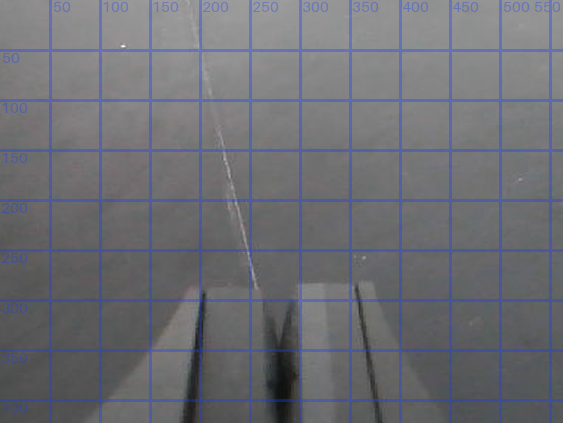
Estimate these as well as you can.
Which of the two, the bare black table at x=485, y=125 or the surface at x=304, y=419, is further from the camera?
the bare black table at x=485, y=125
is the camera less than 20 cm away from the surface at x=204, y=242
no
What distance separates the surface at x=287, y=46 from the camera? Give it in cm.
~46.3 cm
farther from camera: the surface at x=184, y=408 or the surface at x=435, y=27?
the surface at x=435, y=27
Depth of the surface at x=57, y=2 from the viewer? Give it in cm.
~54.0 cm
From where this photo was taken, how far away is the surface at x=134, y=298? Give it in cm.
~30.8 cm
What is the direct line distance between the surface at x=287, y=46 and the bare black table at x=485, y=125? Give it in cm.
~14.5 cm
